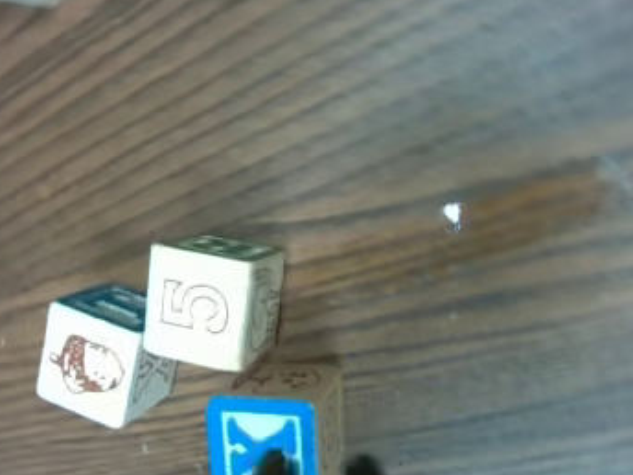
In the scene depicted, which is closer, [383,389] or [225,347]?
[225,347]

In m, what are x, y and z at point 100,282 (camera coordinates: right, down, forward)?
(-0.073, 0.015, 0.202)

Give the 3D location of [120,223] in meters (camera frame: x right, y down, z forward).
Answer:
(-0.064, -0.004, 0.198)

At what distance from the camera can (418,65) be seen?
0.544ft

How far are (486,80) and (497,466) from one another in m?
0.111

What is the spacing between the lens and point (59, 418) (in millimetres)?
214

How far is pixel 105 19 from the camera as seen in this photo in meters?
0.191

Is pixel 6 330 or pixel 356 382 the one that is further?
pixel 6 330

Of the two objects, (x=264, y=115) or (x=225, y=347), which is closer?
(x=225, y=347)

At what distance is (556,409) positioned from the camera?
0.165m

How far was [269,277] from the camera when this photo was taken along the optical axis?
0.557 ft

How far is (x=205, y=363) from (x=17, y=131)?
0.356 ft

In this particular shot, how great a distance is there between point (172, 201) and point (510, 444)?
5.00 inches

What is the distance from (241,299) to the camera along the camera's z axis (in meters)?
0.155

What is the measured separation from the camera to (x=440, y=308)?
6.75 inches

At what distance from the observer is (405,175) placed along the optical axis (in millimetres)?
170

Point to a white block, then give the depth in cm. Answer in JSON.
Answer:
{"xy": [212, 308], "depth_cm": 15.8}
